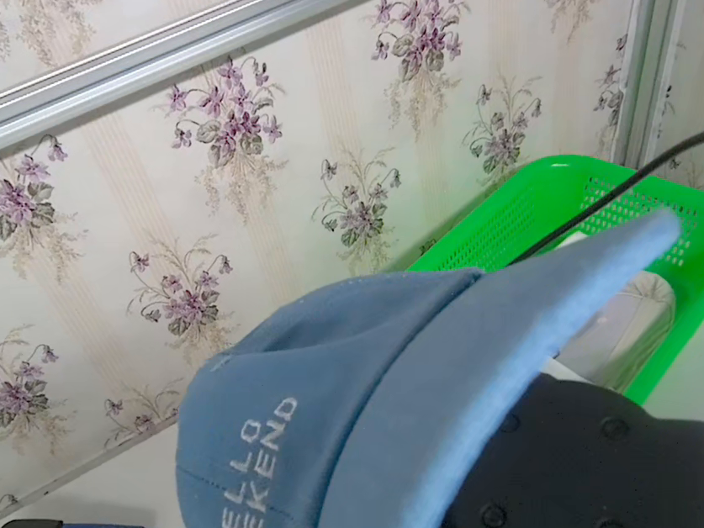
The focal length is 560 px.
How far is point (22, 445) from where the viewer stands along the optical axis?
0.63 m

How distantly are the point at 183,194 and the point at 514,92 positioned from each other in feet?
1.43

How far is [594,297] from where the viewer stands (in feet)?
0.28

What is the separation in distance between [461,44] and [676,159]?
39.2 cm

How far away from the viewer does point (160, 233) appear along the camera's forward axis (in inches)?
23.58

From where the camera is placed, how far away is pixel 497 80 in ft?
2.37

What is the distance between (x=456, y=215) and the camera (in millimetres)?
796

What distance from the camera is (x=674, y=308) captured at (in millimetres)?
618

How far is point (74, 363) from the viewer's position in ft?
2.02

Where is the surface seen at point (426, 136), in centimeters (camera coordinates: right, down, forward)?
(8.8, -14.4, 71.1)

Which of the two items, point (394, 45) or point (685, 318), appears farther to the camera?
point (394, 45)

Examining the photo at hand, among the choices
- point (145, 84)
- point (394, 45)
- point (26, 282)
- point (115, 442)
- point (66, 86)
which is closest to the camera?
point (66, 86)

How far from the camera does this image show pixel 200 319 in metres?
0.67

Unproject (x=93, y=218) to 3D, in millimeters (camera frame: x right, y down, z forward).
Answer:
(-259, -42, 557)

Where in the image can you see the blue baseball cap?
(277, 465)

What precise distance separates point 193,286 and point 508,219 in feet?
1.30

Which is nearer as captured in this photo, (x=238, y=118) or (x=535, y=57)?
(x=238, y=118)

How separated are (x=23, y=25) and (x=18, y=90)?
53 mm
